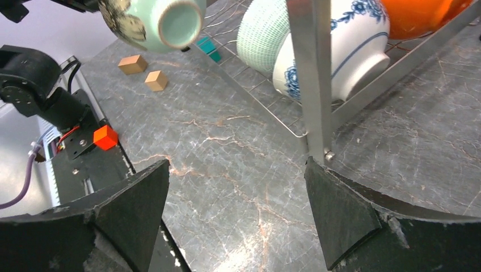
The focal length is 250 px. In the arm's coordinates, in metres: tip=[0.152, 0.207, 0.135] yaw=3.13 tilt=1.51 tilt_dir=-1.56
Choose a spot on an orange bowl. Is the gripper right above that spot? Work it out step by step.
Orange bowl: at (418, 16)
Going straight down, the gripper lands at: (279, 222)
Offset right in the picture ≈ 0.161 m
Offset up in the picture ≈ 0.146 m
Picture right, in the arm's axes = (cos(yaw), sin(yaw)) = (cos(3.13), sin(3.13)) = (-1.000, 0.012)
Picture up, in the arm's axes = (-sin(yaw), cos(yaw)) = (-0.012, -1.000)
Move = offset right * picture right + offset up * picture up = 0.161 * (-1.000, 0.012) + 0.146 * (-0.012, -1.000) = (-0.163, -0.144) m
Target = tip + move = (0.152, 0.207) + (-0.163, -0.144) = (-0.011, 0.063) m
Distance to move = sqrt((-0.163)^2 + (-0.144)^2) = 0.217 m
Lined up (within 0.02 m)? 0.217 >= 0.02, so no
